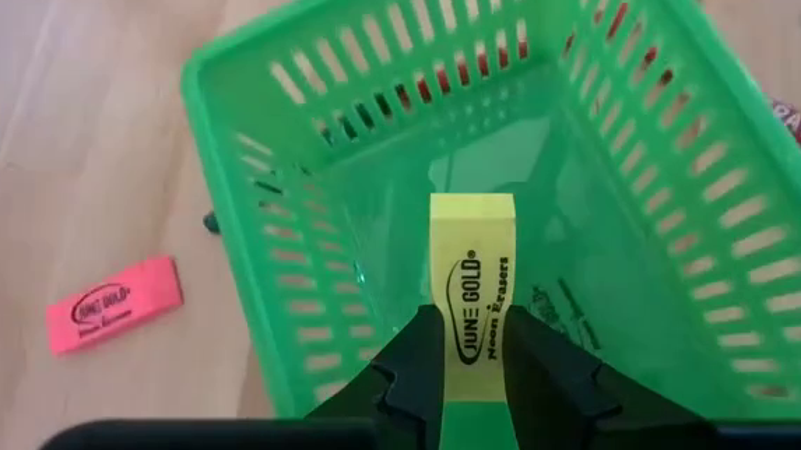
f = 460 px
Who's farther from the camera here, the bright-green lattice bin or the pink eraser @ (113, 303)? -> the pink eraser
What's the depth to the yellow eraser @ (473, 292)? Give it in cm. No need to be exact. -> 10 centimetres
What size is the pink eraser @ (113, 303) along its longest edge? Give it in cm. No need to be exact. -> 5 centimetres
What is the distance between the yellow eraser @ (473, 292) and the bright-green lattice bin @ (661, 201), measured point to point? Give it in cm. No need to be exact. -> 6 centimetres
